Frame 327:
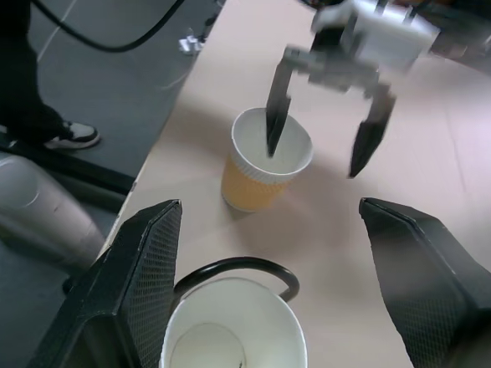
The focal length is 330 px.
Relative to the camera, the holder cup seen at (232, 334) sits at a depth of 264 mm.
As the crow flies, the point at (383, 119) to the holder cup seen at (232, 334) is 207 mm.
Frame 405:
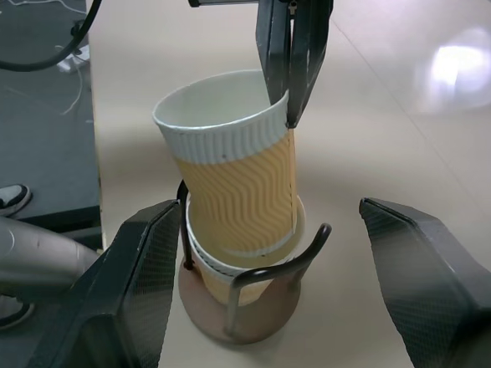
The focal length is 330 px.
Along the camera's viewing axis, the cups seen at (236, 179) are 153 mm out.
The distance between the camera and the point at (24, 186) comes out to 1142 mm.
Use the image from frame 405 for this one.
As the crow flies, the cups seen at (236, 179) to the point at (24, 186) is 1257 mm.
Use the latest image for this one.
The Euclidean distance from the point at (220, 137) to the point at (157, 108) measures 50 mm.
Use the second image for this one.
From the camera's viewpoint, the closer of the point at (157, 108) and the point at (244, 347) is the point at (157, 108).
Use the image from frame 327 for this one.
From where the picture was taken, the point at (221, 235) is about 315 mm away.
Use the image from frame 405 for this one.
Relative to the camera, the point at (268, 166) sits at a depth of 153 mm.
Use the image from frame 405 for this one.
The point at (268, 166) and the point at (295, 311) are 180 mm apart.
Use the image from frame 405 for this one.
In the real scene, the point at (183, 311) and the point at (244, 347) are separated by 57 mm, point to point.
